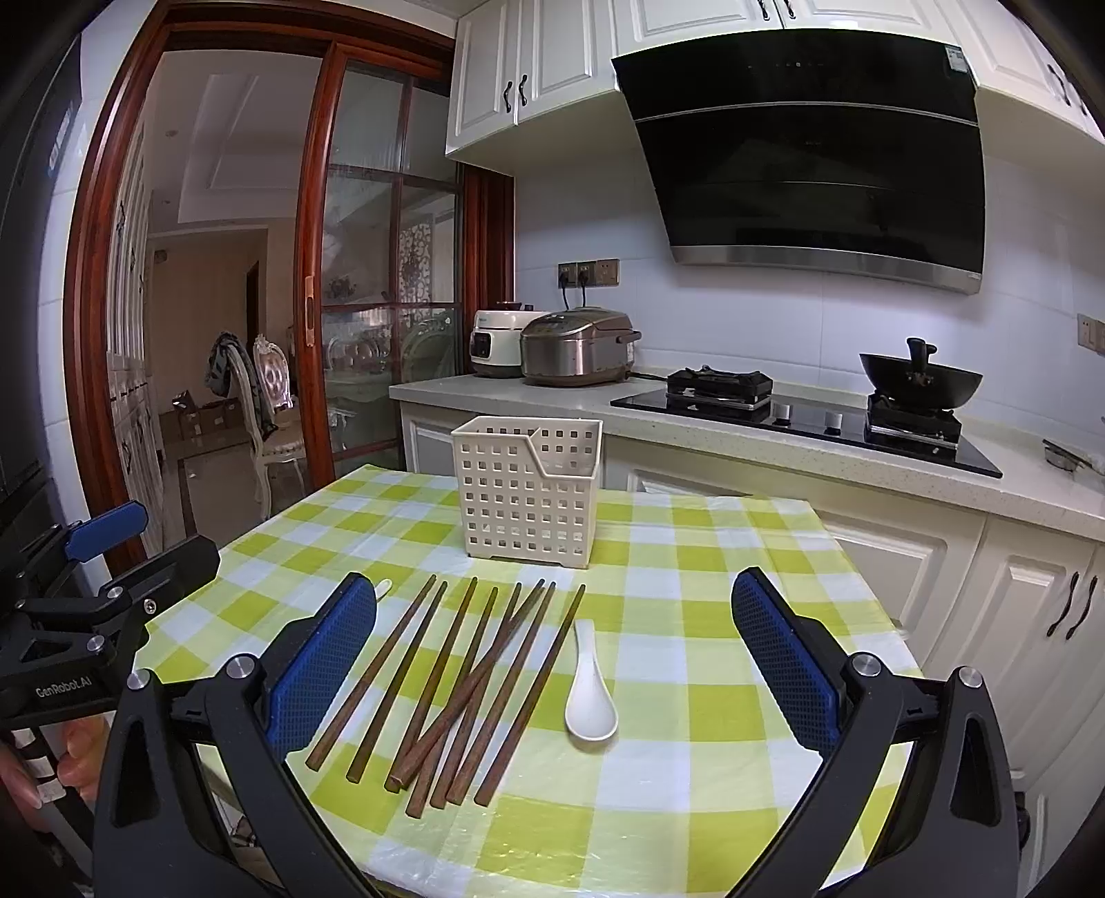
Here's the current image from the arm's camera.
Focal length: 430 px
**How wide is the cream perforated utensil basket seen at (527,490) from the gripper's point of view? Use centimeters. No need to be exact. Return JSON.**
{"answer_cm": 15}

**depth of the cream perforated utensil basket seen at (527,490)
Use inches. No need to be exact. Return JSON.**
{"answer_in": 17}

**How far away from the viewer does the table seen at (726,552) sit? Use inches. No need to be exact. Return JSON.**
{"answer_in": 19}

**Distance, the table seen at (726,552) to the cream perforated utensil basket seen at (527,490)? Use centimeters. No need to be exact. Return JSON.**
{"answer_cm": 25}

